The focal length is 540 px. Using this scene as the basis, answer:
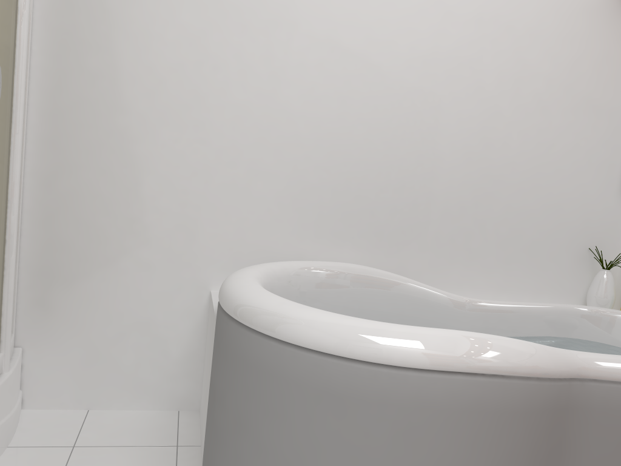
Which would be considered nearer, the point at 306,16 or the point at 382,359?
the point at 382,359

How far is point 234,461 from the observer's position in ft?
4.49

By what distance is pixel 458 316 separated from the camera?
2043mm

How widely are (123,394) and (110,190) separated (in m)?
0.78

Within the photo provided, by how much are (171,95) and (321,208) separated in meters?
0.71

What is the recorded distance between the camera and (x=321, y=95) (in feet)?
6.82

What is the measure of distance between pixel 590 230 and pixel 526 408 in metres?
1.43

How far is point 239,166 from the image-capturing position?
2.04 metres

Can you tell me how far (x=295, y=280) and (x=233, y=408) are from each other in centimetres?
62

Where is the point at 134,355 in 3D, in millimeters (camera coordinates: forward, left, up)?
(2048, 671, -468)

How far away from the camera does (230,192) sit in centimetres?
205

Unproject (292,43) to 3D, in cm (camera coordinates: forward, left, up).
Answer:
(203, 7, 72)

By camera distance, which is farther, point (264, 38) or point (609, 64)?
point (609, 64)

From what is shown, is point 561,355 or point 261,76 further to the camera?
point 261,76

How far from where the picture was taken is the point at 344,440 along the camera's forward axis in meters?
1.20

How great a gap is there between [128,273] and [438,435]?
51.0 inches

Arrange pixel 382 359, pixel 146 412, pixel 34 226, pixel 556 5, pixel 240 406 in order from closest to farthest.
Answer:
pixel 382 359 → pixel 240 406 → pixel 34 226 → pixel 146 412 → pixel 556 5

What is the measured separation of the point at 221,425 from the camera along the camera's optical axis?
1427mm

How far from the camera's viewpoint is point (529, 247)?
2.37 meters

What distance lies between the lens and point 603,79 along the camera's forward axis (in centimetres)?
234

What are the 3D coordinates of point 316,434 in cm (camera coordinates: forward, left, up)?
(122, -1, -46)

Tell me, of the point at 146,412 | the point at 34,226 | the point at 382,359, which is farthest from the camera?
the point at 146,412

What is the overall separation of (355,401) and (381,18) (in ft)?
4.99
